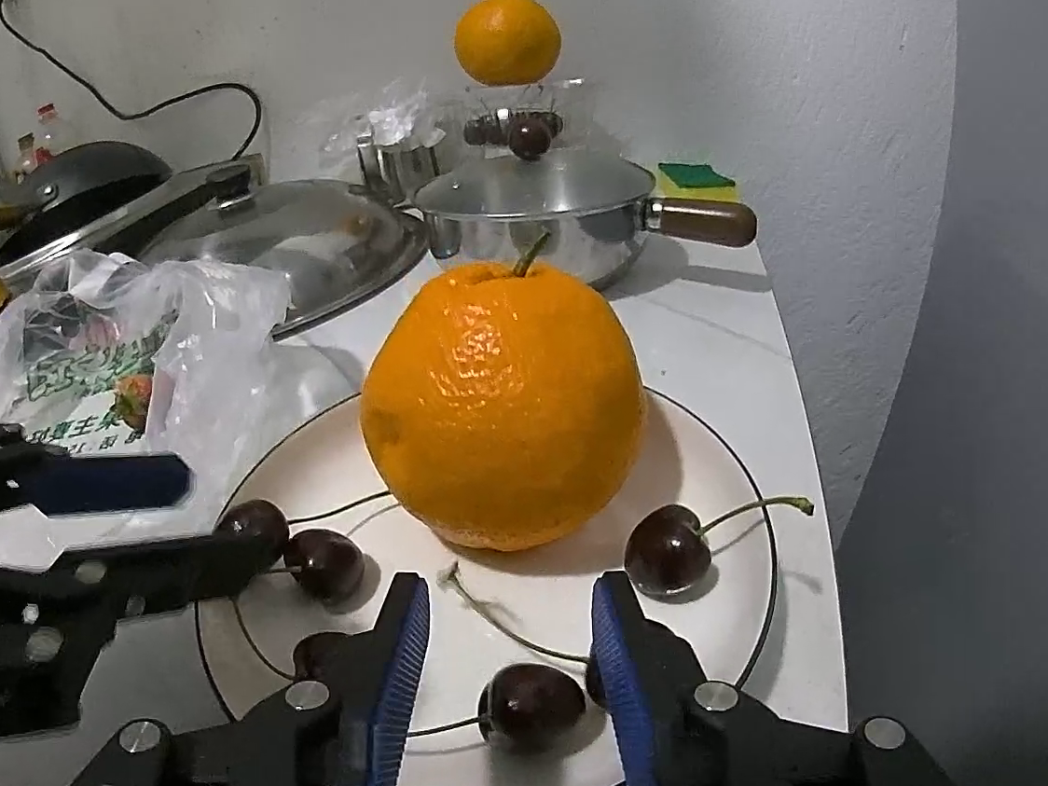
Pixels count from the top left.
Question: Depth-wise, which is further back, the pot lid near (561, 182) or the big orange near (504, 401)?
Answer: pot lid

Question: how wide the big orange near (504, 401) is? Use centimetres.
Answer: 8.3

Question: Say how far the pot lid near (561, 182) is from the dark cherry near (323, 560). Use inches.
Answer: 11.6

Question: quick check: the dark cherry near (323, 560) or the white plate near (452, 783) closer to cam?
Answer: white plate

